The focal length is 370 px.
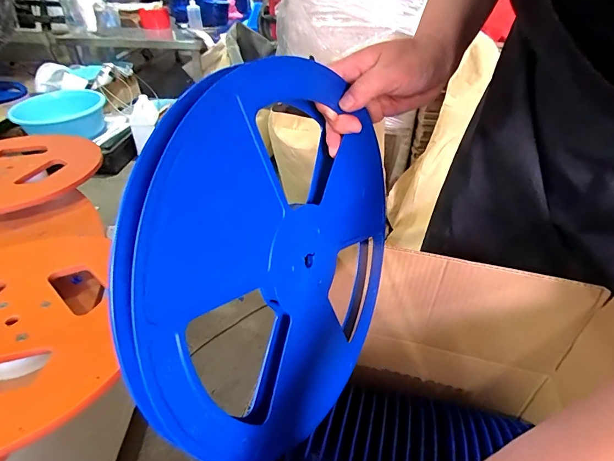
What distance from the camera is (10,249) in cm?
48.6

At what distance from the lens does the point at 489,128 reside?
1.522ft

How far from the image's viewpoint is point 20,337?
1.216 feet

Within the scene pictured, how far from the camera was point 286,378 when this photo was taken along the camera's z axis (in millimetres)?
316

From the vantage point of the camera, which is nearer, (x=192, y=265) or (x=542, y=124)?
(x=192, y=265)

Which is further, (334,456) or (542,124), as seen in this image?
(334,456)

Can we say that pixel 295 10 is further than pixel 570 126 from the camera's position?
Yes

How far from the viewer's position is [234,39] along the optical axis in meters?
1.158

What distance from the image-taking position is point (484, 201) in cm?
49.9

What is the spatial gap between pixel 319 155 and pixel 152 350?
233mm

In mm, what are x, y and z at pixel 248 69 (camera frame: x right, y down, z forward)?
(-39, -108, 250)

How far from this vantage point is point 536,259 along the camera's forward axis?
1.519ft

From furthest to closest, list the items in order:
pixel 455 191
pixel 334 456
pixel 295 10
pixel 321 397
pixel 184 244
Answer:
1. pixel 295 10
2. pixel 455 191
3. pixel 334 456
4. pixel 321 397
5. pixel 184 244

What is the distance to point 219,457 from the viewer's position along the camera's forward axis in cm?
25.6

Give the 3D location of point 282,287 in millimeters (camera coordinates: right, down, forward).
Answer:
(-20, 47, 306)

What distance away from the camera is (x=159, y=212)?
0.679ft

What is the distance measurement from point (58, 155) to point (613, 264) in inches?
32.67

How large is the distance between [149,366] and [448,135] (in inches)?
42.31

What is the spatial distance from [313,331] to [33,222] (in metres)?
0.492

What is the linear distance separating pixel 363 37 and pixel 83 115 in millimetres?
1163

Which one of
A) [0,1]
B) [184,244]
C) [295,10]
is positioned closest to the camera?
[184,244]

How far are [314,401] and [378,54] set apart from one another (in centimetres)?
32.5

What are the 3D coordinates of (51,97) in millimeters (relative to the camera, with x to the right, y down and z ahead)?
(-1082, -565, 1606)
